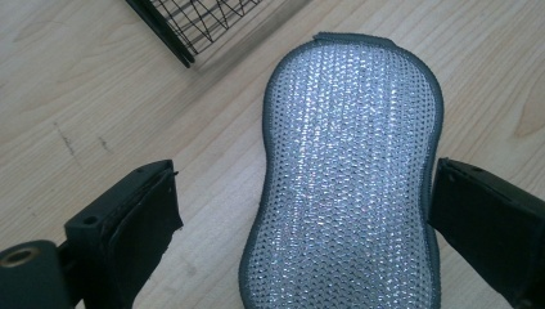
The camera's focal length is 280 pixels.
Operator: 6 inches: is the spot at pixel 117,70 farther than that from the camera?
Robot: yes
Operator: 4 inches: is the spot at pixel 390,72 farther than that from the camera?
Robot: yes
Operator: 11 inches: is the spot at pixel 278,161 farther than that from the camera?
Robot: no
